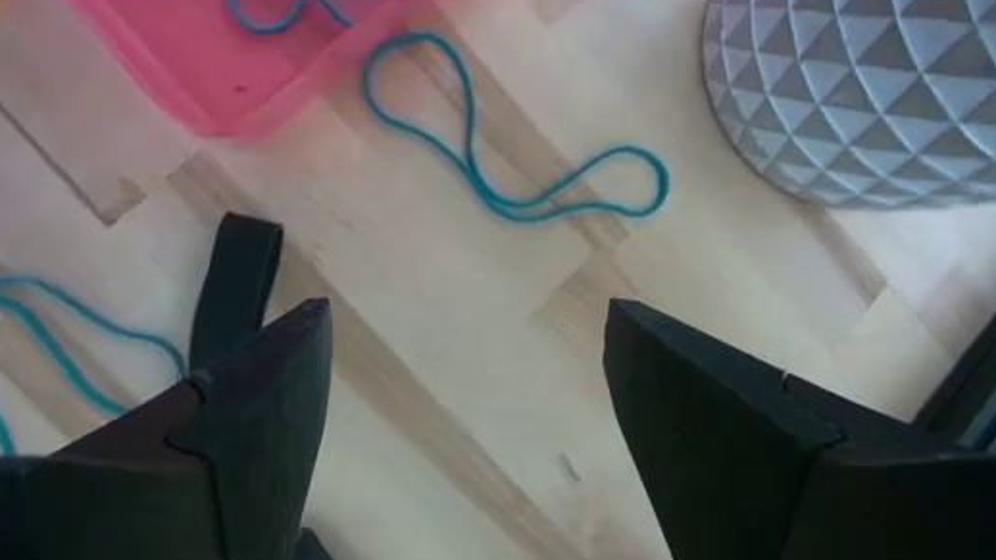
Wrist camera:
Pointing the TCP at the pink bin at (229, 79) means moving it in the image up.
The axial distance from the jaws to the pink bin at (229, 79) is 5.5 inches.
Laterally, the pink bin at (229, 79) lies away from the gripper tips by 3.2 inches left.
